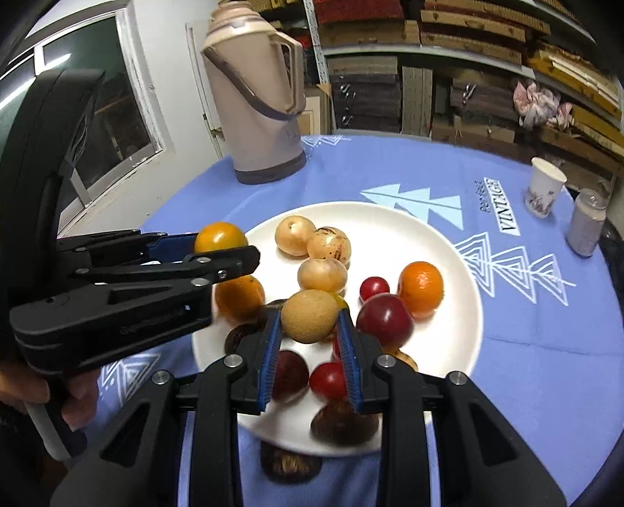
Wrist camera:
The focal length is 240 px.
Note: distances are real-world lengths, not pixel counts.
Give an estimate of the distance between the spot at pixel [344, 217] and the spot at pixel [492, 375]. approx. 9.3 inches
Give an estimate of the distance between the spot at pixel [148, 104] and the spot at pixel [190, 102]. approx. 10.8 inches
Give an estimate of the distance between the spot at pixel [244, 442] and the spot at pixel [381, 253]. approx. 9.0 inches
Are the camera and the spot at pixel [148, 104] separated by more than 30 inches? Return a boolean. true
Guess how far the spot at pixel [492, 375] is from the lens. approx. 5.6 inches
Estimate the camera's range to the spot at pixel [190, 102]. approx. 43.6 inches
